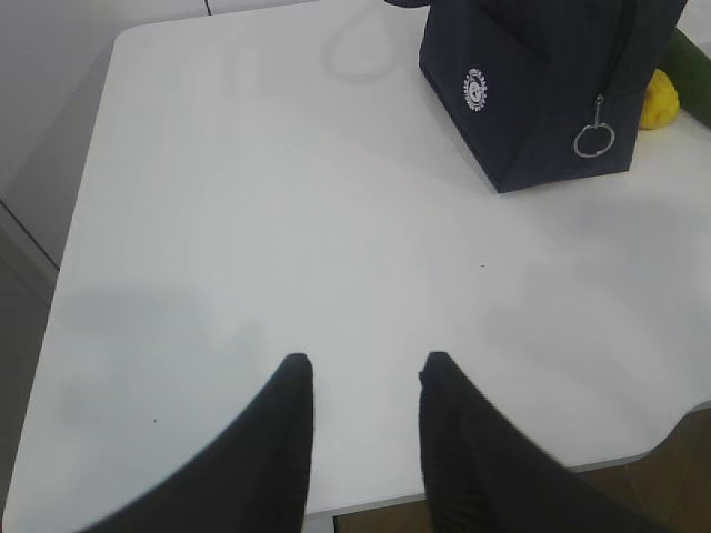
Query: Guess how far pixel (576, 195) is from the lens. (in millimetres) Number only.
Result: 406
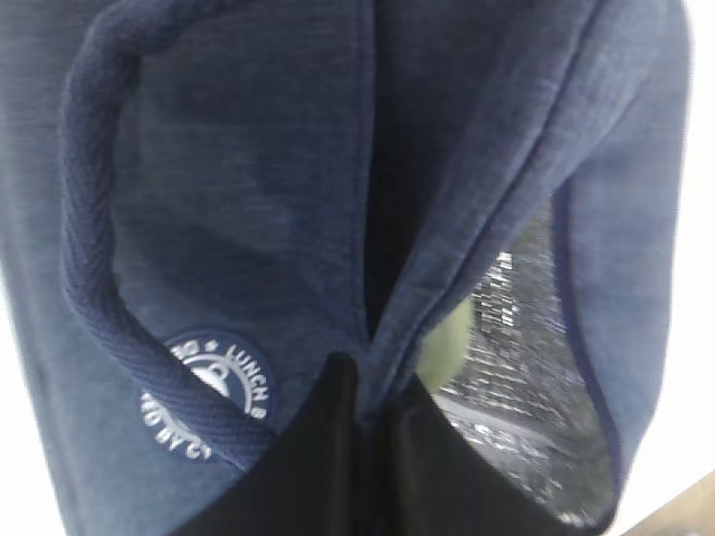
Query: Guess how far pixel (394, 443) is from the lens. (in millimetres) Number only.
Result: 84
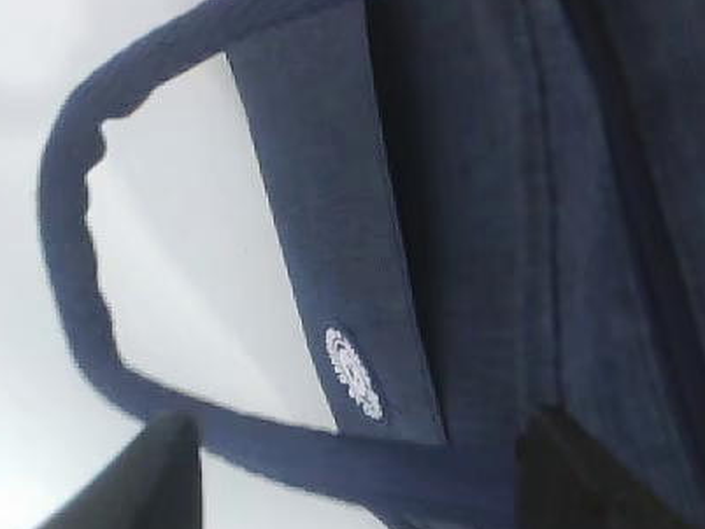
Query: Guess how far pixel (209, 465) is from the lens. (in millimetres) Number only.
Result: 357
